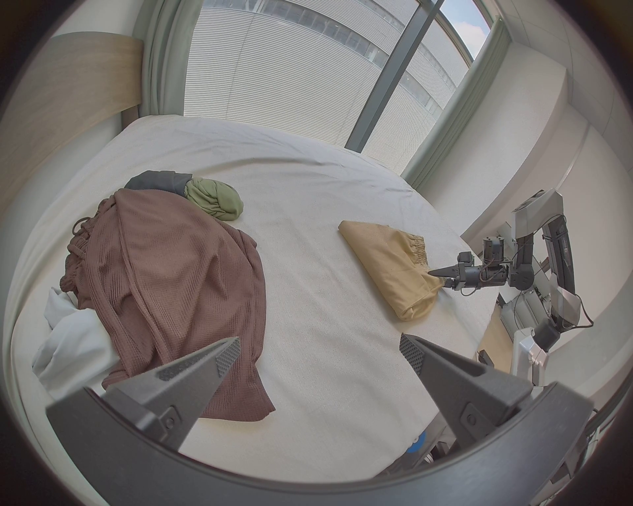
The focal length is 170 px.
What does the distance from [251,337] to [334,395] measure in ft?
0.44

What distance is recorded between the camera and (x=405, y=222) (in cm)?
64.2

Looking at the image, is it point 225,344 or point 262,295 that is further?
point 262,295

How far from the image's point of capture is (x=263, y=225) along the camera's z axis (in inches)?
13.29

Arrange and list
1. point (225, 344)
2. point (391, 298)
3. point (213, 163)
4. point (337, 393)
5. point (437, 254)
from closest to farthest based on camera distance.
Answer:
point (225, 344) < point (337, 393) < point (391, 298) < point (213, 163) < point (437, 254)

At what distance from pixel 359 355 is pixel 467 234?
228.6 centimetres

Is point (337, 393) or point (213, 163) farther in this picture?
point (213, 163)

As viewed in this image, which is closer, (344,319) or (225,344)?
(225,344)

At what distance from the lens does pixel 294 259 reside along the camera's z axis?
0.31m

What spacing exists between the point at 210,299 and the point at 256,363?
0.10 meters

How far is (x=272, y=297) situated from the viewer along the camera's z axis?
9.84 inches

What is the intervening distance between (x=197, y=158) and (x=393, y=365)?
2.278ft

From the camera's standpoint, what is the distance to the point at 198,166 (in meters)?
0.38

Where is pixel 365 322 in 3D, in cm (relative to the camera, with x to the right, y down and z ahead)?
(8.4, 12.2, 28.0)

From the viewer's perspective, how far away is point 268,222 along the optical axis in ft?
1.15

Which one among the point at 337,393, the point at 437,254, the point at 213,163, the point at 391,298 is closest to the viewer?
the point at 337,393

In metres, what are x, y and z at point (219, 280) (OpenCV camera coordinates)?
(-0.127, 0.035, 0.202)

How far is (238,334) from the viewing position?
0.18 m

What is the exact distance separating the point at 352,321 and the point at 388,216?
46.2 centimetres

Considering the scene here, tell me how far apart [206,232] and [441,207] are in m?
2.28

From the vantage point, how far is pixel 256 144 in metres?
0.63

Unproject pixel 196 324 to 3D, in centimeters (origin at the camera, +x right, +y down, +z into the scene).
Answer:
(-13.6, 8.1, 15.9)

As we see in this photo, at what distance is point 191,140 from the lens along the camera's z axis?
470mm
